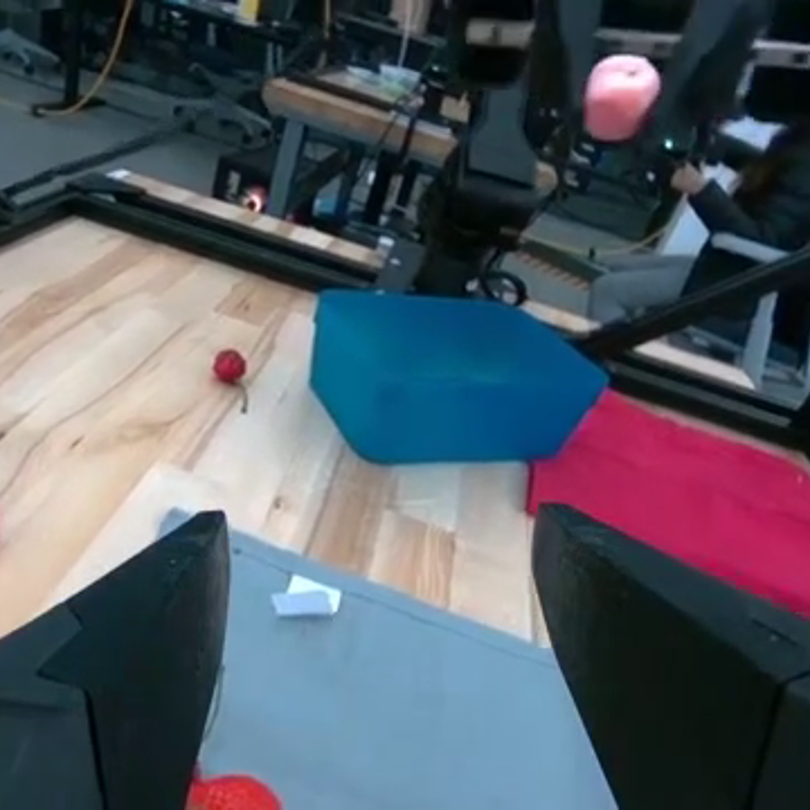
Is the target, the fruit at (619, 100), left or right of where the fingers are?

right

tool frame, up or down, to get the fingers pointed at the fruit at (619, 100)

Up.

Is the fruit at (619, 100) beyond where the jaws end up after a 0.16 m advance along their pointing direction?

Yes.

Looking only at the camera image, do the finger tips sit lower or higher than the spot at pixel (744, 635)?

Higher.

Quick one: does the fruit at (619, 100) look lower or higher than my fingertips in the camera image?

Higher.

